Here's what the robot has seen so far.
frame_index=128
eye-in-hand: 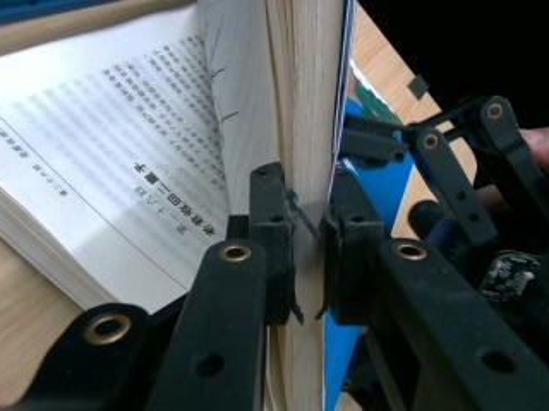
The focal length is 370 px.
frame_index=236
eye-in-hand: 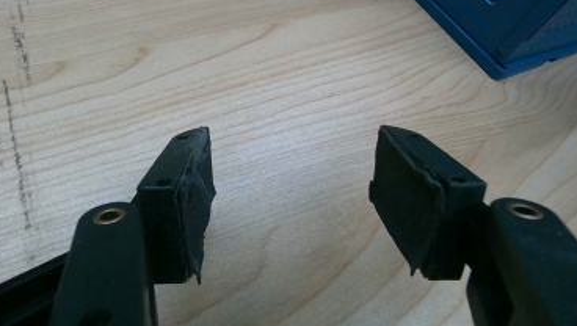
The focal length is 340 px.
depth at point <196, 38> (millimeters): 159
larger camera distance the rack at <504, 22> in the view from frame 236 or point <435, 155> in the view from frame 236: rack at <504, 22> in the view from frame 236
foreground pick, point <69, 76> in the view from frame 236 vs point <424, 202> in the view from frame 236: point <424, 202> in the view from frame 236
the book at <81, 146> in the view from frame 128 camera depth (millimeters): 163
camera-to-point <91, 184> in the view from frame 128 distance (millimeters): 158
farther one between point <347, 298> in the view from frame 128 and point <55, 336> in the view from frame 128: point <55, 336> in the view from frame 128
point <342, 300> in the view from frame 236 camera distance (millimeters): 113
